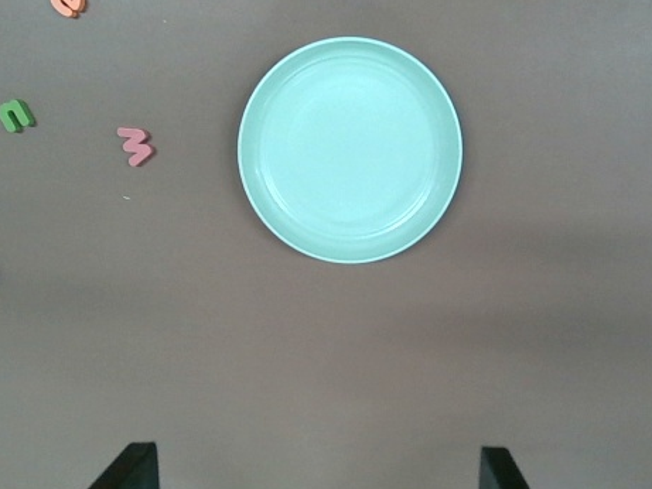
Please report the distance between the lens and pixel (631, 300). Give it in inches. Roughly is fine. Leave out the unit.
21
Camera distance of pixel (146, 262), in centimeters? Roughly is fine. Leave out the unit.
55
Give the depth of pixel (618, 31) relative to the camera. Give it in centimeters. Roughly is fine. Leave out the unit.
47
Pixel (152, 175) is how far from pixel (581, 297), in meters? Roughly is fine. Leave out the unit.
0.44
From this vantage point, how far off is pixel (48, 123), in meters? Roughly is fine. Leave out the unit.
0.52
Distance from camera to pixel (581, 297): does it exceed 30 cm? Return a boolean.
True
